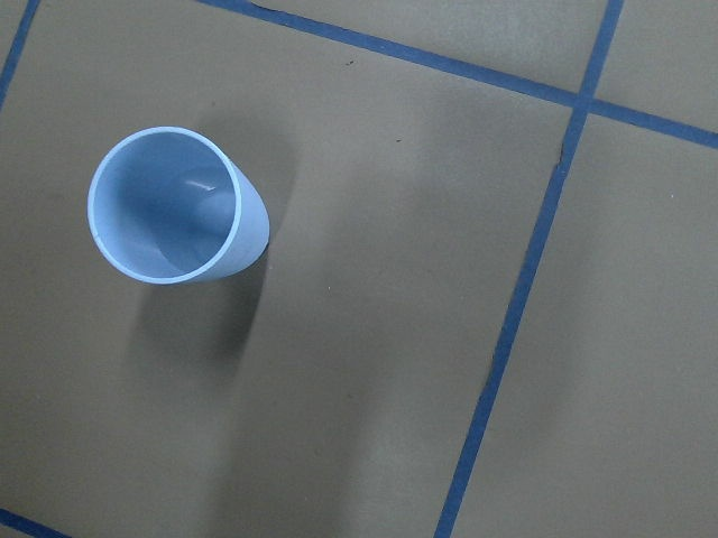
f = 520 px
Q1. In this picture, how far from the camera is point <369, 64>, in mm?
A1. 355 millimetres

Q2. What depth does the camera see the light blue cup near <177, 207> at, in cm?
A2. 32.4 centimetres

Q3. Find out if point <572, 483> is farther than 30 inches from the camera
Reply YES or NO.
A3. NO

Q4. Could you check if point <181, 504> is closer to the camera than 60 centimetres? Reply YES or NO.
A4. YES

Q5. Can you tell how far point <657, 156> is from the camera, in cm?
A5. 33.7 centimetres

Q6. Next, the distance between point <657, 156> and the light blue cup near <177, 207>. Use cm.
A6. 31.0 centimetres

